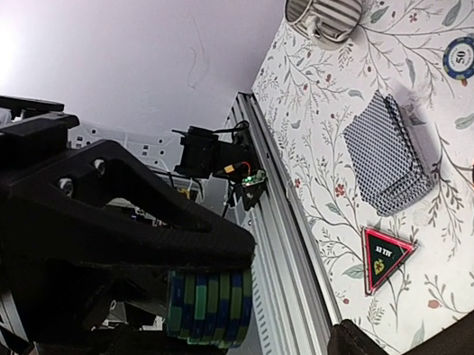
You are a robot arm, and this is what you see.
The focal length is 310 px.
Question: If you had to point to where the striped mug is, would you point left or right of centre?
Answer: right

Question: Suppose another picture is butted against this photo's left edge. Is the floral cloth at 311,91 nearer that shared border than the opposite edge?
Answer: no

